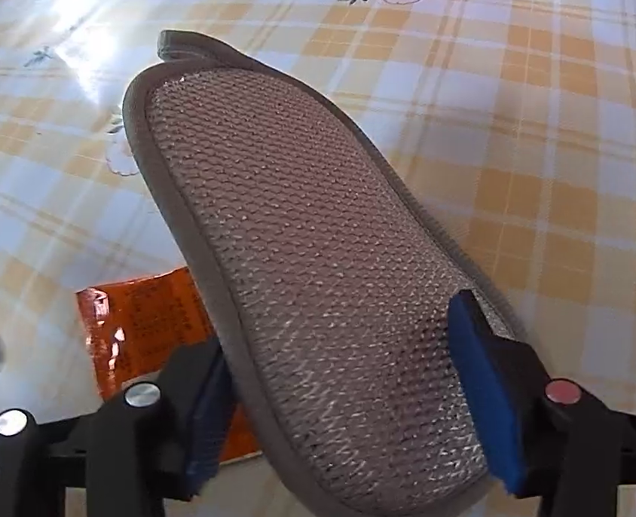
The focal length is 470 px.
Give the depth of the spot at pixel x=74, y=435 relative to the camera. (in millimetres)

76 mm

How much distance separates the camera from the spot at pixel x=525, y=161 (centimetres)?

17.2 cm

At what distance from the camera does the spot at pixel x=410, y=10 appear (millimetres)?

233 mm

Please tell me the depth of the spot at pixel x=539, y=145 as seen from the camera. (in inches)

6.9 in

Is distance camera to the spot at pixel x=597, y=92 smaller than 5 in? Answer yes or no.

No

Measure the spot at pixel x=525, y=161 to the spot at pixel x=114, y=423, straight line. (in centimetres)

17.0 cm

